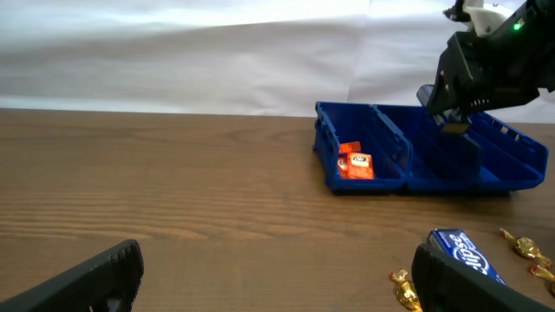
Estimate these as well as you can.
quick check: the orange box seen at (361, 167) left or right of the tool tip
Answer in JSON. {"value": "right"}
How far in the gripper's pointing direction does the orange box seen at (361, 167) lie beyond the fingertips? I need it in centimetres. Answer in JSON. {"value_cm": 29.3}
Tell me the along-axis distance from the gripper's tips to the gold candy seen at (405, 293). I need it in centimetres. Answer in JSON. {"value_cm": 11.9}
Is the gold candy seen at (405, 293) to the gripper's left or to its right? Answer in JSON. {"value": "right"}
